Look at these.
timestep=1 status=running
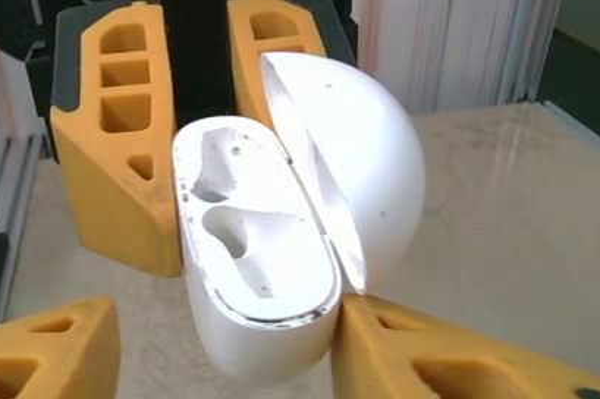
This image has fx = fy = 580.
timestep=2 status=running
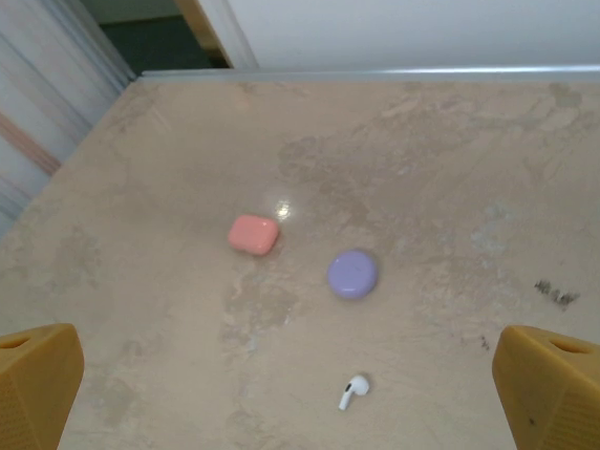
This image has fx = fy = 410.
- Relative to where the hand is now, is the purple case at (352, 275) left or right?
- right
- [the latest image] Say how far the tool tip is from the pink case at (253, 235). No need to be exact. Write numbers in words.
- thirty-nine centimetres
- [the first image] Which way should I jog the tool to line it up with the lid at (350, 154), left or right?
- right
